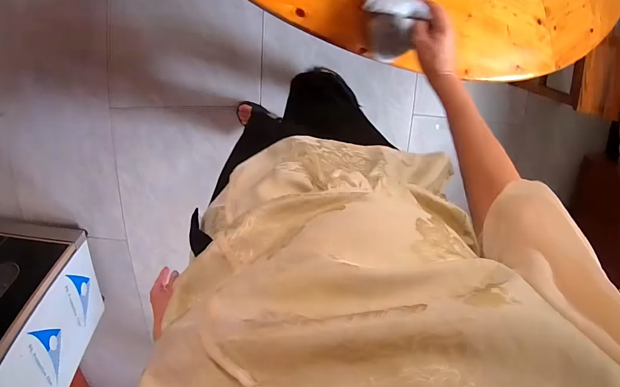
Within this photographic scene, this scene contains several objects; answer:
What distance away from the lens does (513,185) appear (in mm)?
355

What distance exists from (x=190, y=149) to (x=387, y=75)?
804mm

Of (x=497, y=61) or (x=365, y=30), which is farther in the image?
(x=497, y=61)

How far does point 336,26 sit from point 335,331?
50.1 centimetres

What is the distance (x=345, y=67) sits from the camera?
4.168ft

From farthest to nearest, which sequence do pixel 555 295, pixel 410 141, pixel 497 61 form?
pixel 410 141 > pixel 497 61 > pixel 555 295

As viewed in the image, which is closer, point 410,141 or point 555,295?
point 555,295

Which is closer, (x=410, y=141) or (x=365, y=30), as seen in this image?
(x=365, y=30)

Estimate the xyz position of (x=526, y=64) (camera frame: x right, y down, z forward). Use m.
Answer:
(0.455, -0.257, 0.616)

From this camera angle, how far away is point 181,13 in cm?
109.5

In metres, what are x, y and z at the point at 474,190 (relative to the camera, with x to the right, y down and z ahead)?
(0.209, -0.001, 0.426)

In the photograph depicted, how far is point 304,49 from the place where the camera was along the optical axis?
1.227m

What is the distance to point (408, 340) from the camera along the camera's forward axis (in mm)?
174

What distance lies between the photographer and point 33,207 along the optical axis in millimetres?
1279

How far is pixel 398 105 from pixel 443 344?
1.270 metres

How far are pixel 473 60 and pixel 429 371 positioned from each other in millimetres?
608

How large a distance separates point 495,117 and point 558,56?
85.8cm

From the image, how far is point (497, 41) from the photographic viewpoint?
1.930 ft

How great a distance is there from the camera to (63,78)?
1123 mm

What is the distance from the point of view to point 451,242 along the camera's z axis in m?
0.254

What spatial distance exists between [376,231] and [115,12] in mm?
1303

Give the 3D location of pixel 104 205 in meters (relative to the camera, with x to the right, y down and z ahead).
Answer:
(-0.867, 0.060, 1.351)

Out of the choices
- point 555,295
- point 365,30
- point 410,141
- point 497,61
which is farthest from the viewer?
point 410,141
